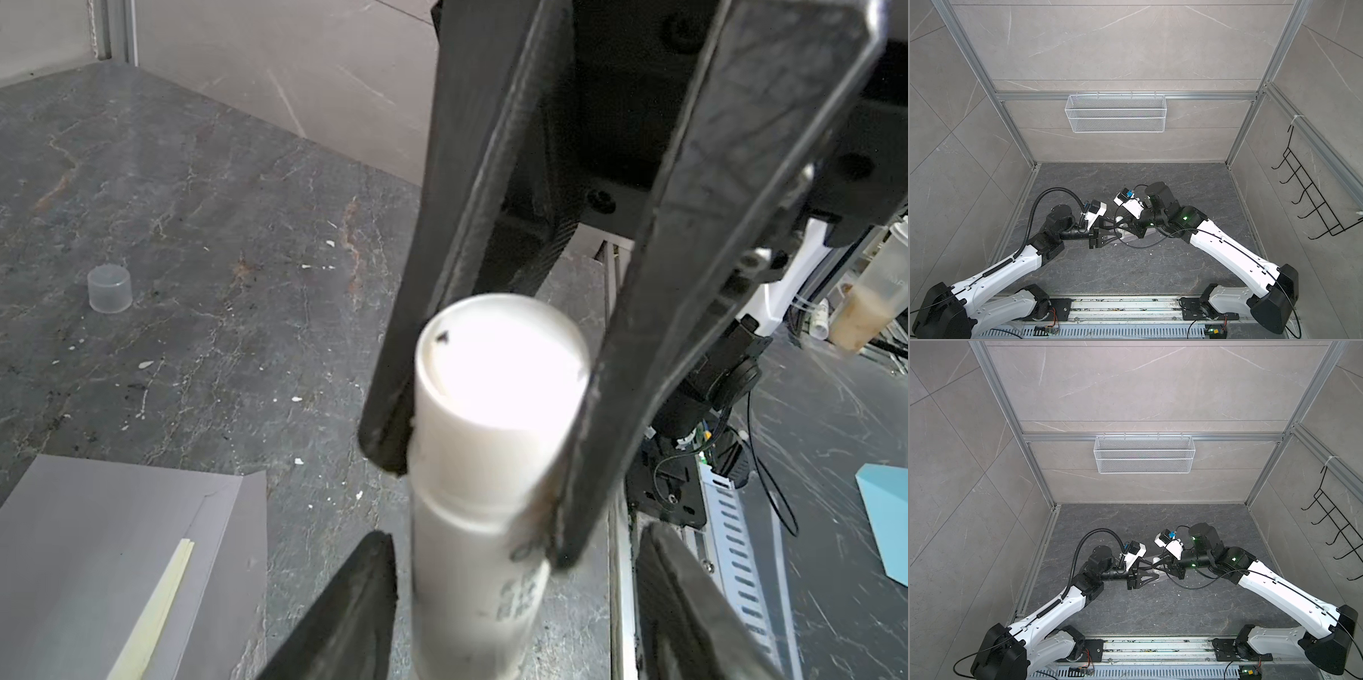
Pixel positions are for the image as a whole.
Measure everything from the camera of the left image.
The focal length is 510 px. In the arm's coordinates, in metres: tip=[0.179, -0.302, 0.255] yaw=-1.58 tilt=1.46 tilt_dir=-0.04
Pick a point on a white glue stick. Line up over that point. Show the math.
White glue stick: pixel (475, 635)
Going straight down, the gripper lands at: (513, 565)
Gap right in the image: about -0.007 m
Gap up in the image: about -0.012 m
Image right, in the arm's axes = (cos(yaw), sin(yaw)) = (cos(-1.58), sin(-1.58)) = (-0.009, -1.000)
Image up, in the arm's axes = (-sin(yaw), cos(yaw)) = (1.000, -0.009)
Move = gap right * image right + gap up * image up = -0.007 * (-0.009, -1.000) + (-0.012) * (1.000, -0.009) = (-0.012, 0.007) m
Target = tip + move = (0.179, -0.302) + (-0.012, 0.007) = (0.167, -0.295) m
Distance to move = sqrt((-0.012)^2 + 0.007^2) = 0.014 m
Lined up before the move (within 0.02 m)? 0.014 < 0.02, so yes
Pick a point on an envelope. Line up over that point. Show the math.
Envelope: pixel (29, 588)
Going straight down, the gripper lands at: (513, 565)
Gap right in the image: about -0.181 m
Gap up in the image: about 0.082 m (measured parallel to the ground, though from here the point appears below the landing spot)
Image right, in the arm's axes = (cos(yaw), sin(yaw)) = (cos(-1.58), sin(-1.58)) = (-0.009, -1.000)
Image up, in the arm's axes = (-sin(yaw), cos(yaw)) = (1.000, -0.009)
Move = gap right * image right + gap up * image up = -0.181 * (-0.009, -1.000) + 0.082 * (1.000, -0.009) = (0.084, 0.180) m
Target = tip + move = (0.179, -0.302) + (0.084, 0.180) = (0.263, -0.122) m
Distance to move = sqrt(0.084^2 + 0.180^2) = 0.199 m
Lined up before the move (within 0.02 m)? 0.199 >= 0.02, so no
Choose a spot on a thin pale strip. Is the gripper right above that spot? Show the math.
Thin pale strip: pixel (148, 628)
Going straight down, the gripper lands at: (513, 565)
Gap right in the image: about -0.123 m
Gap up in the image: about 0.075 m (measured parallel to the ground, though from here the point appears below the landing spot)
Image right, in the arm's axes = (cos(yaw), sin(yaw)) = (cos(-1.58), sin(-1.58)) = (-0.009, -1.000)
Image up, in the arm's axes = (-sin(yaw), cos(yaw)) = (1.000, -0.009)
Move = gap right * image right + gap up * image up = -0.123 * (-0.009, -1.000) + 0.075 * (1.000, -0.009) = (0.076, 0.122) m
Target = tip + move = (0.179, -0.302) + (0.076, 0.122) = (0.255, -0.180) m
Distance to move = sqrt(0.076^2 + 0.122^2) = 0.144 m
Lined up (within 0.02 m)? 0.144 >= 0.02, so no
